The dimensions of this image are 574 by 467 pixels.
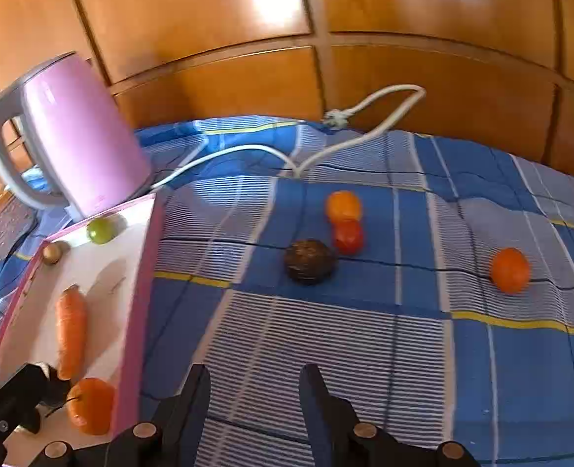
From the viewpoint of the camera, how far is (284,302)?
22.5 cm

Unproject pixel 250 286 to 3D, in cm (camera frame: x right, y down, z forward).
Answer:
(-2.9, 4.2, 24.1)

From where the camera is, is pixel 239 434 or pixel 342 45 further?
pixel 342 45

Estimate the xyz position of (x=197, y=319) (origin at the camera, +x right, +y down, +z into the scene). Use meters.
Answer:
(-0.068, 0.065, 0.219)

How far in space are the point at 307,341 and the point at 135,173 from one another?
1.052 ft

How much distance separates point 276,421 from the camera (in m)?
0.154

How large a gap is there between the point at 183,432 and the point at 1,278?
500 mm

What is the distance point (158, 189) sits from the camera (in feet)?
1.259

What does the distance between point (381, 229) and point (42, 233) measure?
0.524 metres

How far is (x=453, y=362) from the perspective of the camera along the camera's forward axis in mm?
170

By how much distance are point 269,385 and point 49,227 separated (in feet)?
1.561

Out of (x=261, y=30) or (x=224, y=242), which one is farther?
(x=261, y=30)

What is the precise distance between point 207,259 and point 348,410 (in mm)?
213

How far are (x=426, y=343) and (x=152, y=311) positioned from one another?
0.710ft

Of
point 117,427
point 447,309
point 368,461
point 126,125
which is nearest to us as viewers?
point 368,461

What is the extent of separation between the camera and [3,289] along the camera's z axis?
0.982 ft

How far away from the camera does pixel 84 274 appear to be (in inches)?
11.07

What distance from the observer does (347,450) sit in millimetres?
64

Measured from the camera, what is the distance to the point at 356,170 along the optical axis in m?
0.363

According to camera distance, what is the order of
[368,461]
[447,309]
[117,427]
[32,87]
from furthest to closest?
[32,87], [447,309], [117,427], [368,461]

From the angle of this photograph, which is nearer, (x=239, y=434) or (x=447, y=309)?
(x=239, y=434)

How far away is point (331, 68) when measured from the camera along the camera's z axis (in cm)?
40.0

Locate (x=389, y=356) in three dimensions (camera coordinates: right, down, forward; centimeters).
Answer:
(7.0, 7.9, 18.2)
